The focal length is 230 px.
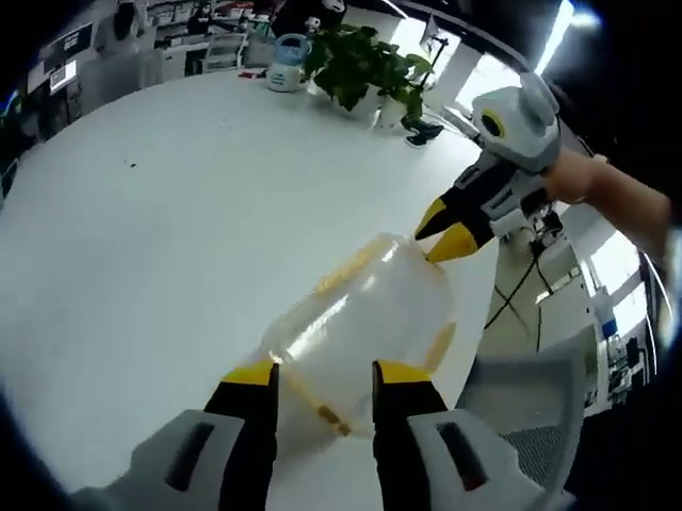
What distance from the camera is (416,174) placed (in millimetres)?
484

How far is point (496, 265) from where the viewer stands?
1.318 ft

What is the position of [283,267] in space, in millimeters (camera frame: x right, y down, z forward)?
(-56, 10, 242)

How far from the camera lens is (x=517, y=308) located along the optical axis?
66.17 inches

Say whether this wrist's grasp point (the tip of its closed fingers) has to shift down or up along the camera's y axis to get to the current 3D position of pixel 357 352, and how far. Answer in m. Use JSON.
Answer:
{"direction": "down", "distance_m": 0.041}

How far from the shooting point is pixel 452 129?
42.64 inches

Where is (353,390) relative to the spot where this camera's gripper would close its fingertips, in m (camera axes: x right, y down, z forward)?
(0.019, 0.072, 0.060)

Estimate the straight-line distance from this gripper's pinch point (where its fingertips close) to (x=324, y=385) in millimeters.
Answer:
84

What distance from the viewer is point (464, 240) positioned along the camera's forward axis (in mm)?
172

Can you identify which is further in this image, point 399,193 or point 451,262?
point 399,193

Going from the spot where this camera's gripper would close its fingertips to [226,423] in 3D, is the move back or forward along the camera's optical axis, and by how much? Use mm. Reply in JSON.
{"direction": "back", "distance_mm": 76}

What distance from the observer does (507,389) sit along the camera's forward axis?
198mm

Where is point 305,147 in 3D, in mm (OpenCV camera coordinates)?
(-59, -213, 395)

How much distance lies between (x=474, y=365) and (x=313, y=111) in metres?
0.678

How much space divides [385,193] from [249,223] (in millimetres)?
244

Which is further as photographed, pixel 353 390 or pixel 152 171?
pixel 152 171

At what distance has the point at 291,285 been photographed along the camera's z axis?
233 millimetres

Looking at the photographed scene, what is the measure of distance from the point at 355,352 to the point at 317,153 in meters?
0.348

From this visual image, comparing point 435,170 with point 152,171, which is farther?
point 435,170

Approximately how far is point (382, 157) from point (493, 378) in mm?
488

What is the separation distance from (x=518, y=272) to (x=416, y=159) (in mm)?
2418

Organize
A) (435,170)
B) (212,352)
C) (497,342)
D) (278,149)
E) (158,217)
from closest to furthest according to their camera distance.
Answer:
(212,352) < (158,217) < (278,149) < (435,170) < (497,342)

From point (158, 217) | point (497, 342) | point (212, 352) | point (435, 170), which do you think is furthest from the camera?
point (497, 342)

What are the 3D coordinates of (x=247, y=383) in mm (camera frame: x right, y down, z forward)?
(-37, 52, 78)

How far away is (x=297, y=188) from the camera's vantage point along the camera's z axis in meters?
0.320

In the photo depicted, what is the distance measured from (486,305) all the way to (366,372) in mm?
268

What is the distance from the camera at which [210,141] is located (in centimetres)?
32.8
